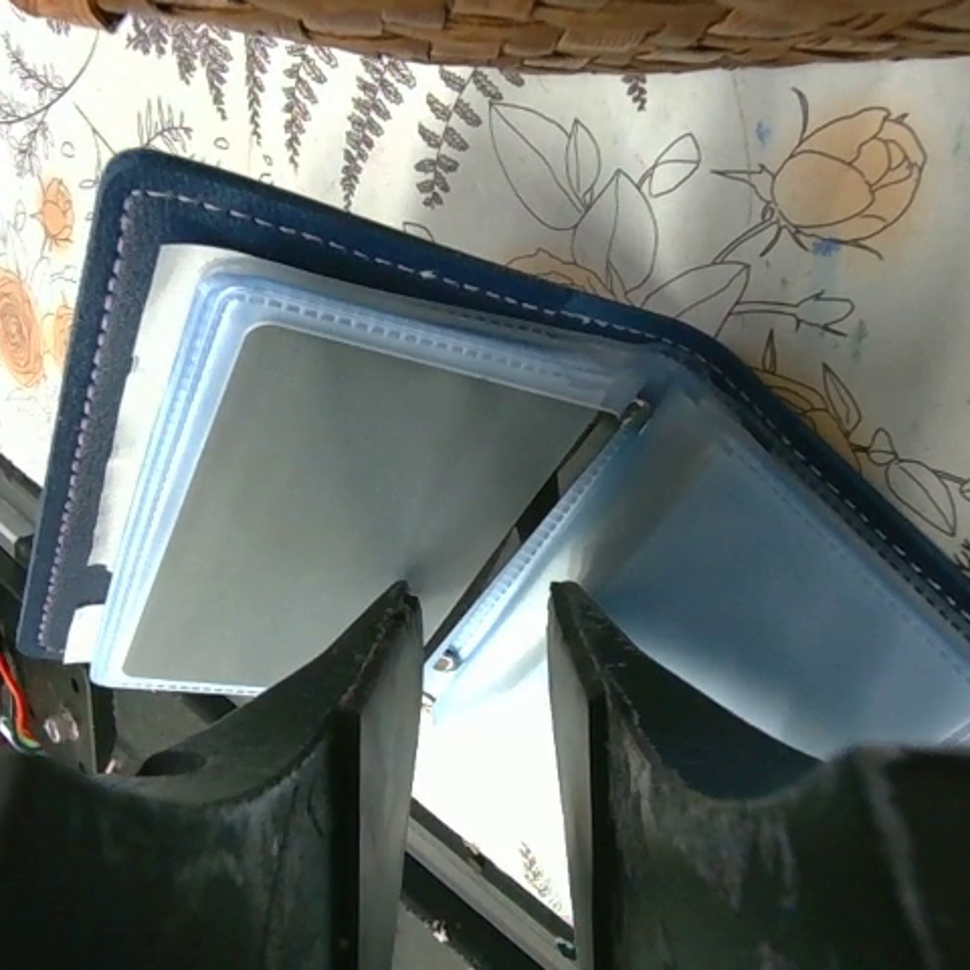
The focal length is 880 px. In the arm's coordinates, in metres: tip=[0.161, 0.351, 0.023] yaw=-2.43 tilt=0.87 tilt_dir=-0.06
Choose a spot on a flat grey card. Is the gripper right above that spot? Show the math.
Flat grey card: at (330, 486)
Going straight down, the gripper lands at: (495, 597)
Gap right in the picture ≈ -0.005 m
Gap up in the picture ≈ 0.026 m
Picture right, in the arm's axes = (cos(yaw), sin(yaw)) = (cos(-2.43), sin(-2.43)) = (-0.757, -0.653)
Picture up, in the arm's axes = (-sin(yaw), cos(yaw)) = (0.653, -0.757)
Move = gap right × picture right + gap up × picture up = -0.005 × (-0.757, -0.653) + 0.026 × (0.653, -0.757) = (0.021, -0.016) m
Target = tip + move = (0.161, 0.351) + (0.021, -0.016) = (0.182, 0.335) m
Distance to move = √(0.021² + (-0.016)²) = 0.026 m
Lined up (within 0.02 m)? 0.026 ≥ 0.02, so no
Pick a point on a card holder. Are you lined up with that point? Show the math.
Card holder: at (817, 587)
Going straight down, the gripper lands at: (495, 597)
Gap right in the picture ≈ 0.052 m
Gap up in the picture ≈ 0.014 m
Picture right, in the arm's axes = (cos(yaw), sin(yaw)) = (cos(-2.43), sin(-2.43)) = (-0.757, -0.653)
Picture up, in the arm's axes = (-sin(yaw), cos(yaw)) = (0.653, -0.757)
Move = gap right × picture right + gap up × picture up = 0.052 × (-0.757, -0.653) + 0.014 × (0.653, -0.757) = (-0.030, -0.045) m
Target = tip + move = (0.161, 0.351) + (-0.030, -0.045) = (0.131, 0.306) m
Distance to move = √((-0.030)² + (-0.045)²) = 0.054 m
Lined up (within 0.02 m)? 0.054 ≥ 0.02, so no
